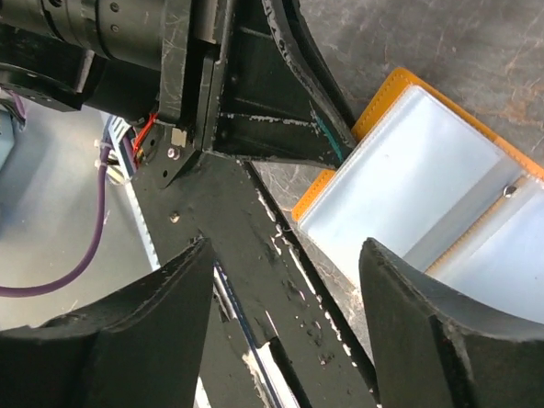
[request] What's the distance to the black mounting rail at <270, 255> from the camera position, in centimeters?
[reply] I'd estimate 26.5 cm.
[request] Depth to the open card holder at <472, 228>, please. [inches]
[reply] Estimated at 7.3 in.
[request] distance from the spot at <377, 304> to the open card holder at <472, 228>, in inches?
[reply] They're about 3.8 in apart.
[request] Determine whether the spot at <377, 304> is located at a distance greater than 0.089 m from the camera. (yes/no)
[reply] Yes.
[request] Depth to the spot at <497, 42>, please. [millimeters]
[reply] The depth is 192 mm.
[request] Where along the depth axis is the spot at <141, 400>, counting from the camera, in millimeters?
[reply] It's 77 mm away.
